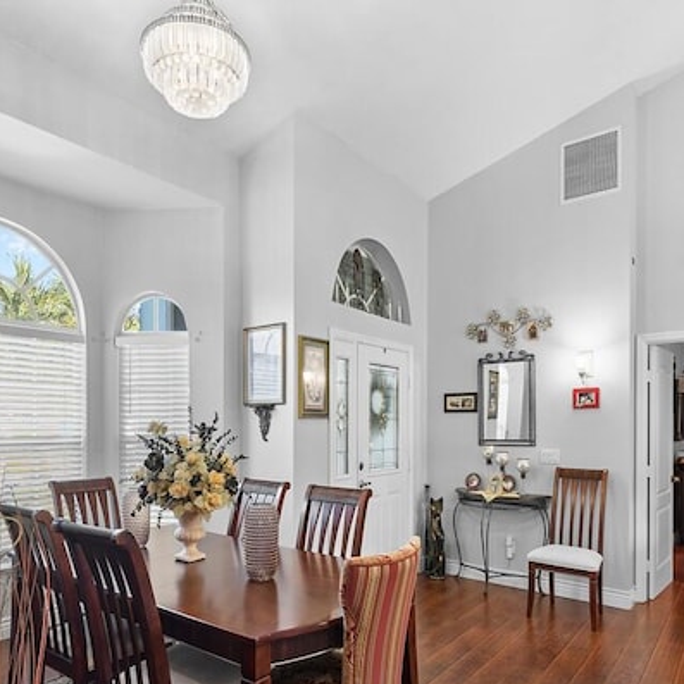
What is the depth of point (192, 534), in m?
2.795
